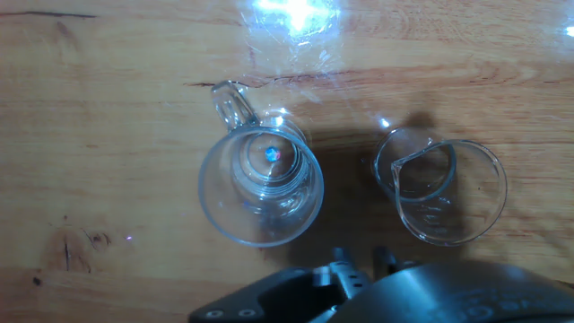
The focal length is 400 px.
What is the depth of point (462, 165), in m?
0.419
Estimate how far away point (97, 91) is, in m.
0.407
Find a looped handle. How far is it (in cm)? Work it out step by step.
Pixel: (234, 108)
Endpoints: (219, 114), (246, 99)
Span in pixels = sqrt((246 - 219)**2 + (114 - 99)**2) = 31 px
Real span ~ 3.1 cm
Depth = focal length * real span / span in pixels = 400 * 3.1 / 31 = 40.0 cm
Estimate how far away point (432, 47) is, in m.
0.393
